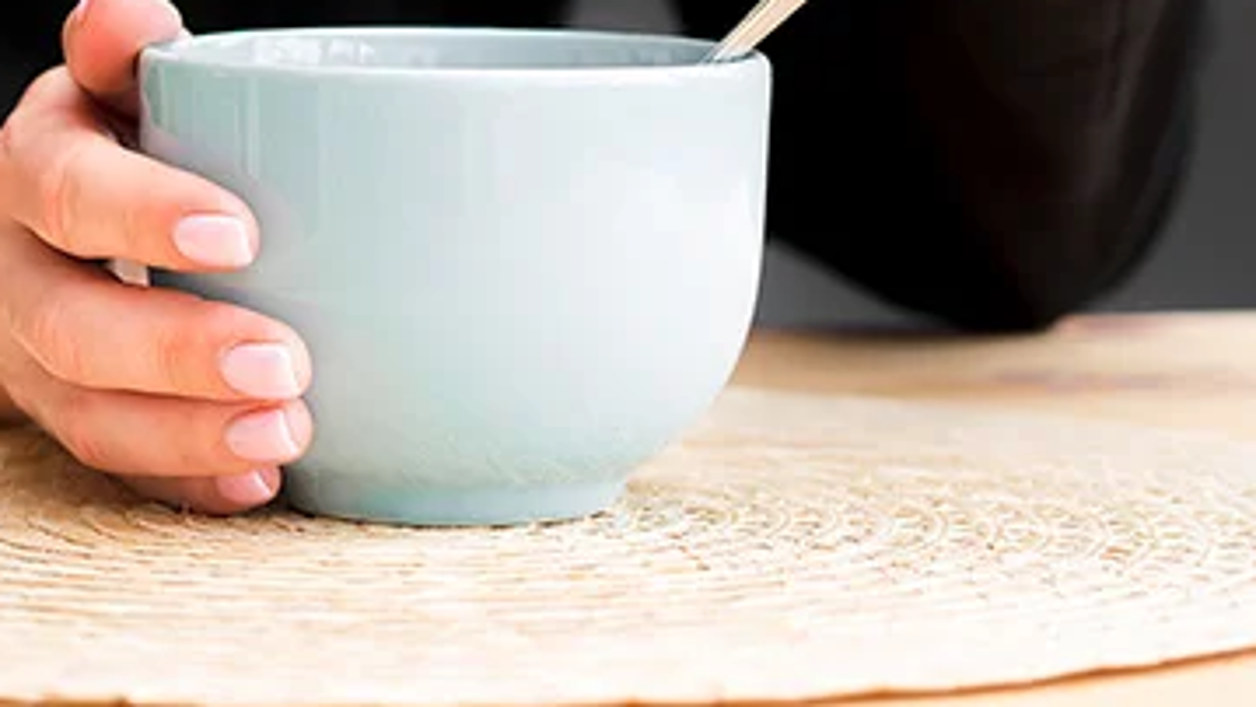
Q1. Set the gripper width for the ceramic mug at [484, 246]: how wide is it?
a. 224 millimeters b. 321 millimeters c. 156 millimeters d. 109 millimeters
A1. d. 109 millimeters

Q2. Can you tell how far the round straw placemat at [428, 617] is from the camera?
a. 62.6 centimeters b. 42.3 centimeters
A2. a. 62.6 centimeters

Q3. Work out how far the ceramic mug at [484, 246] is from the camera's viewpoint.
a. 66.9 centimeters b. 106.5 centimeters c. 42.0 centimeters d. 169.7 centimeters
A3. a. 66.9 centimeters

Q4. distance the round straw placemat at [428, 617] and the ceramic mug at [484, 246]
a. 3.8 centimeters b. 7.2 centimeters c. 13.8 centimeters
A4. b. 7.2 centimeters

